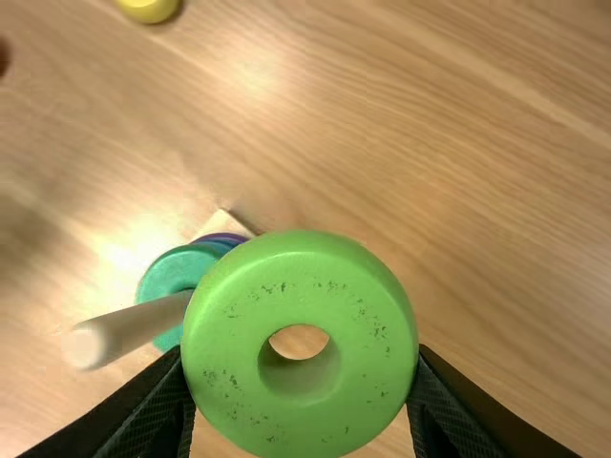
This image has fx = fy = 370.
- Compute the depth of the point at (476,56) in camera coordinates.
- That's 11 in.
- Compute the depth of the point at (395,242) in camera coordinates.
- That's 11 in.
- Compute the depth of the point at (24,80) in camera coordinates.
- That's 12 in.
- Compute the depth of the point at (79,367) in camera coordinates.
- That's 4 in.
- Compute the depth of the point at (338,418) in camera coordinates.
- That's 3 in.
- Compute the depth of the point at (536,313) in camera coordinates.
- That's 11 in.
